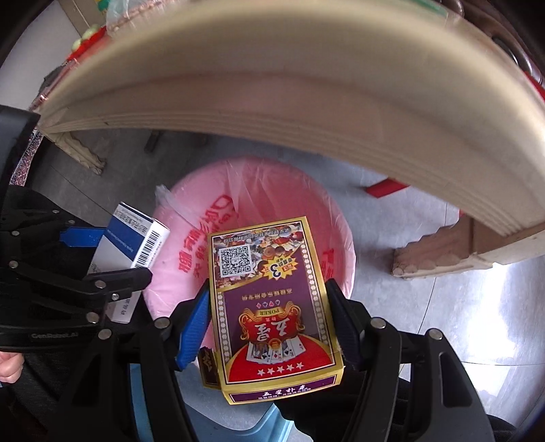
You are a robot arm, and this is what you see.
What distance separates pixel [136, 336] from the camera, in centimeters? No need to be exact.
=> 7 cm
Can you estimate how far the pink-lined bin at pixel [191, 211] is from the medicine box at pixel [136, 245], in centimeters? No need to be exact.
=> 16 cm
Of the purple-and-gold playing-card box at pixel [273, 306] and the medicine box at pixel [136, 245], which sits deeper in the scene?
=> the medicine box
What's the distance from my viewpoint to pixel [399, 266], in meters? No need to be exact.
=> 0.39 m
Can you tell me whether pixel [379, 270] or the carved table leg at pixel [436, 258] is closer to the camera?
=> the carved table leg at pixel [436, 258]
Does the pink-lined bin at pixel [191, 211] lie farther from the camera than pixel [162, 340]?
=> yep
